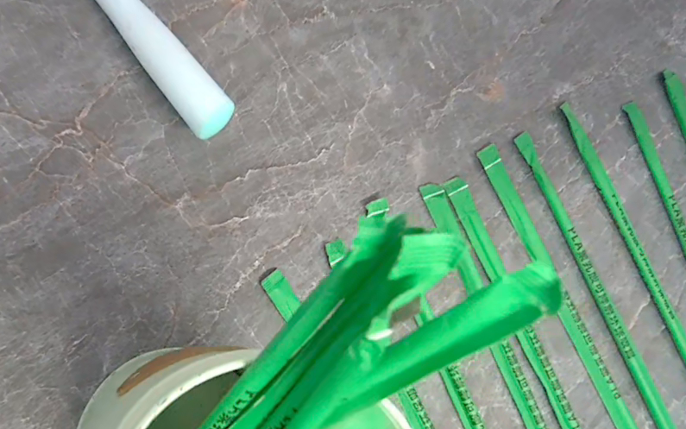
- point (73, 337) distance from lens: 27.3cm.
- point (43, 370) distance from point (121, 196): 9.5cm.
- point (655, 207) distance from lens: 47.7cm.
